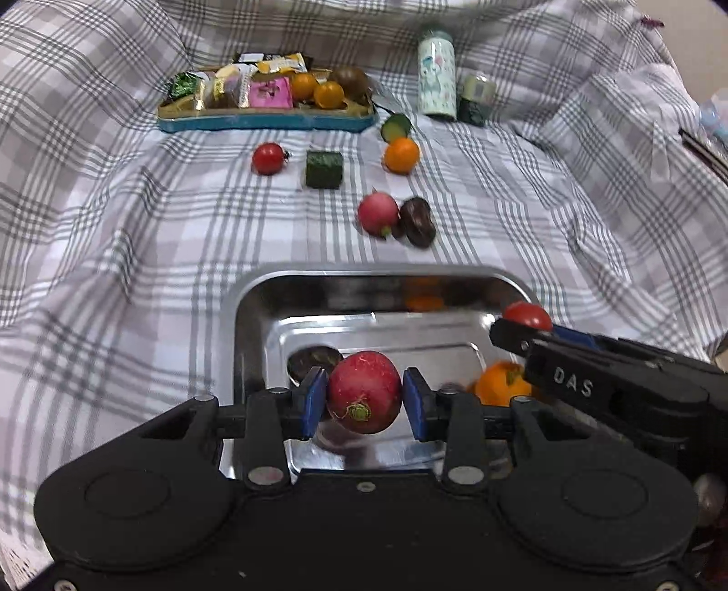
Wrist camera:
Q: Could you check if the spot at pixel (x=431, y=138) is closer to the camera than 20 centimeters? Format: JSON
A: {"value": false}
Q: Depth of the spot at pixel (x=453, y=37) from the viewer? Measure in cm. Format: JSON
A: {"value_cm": 47.1}
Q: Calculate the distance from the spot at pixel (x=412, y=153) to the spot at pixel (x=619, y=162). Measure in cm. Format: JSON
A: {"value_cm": 33.0}
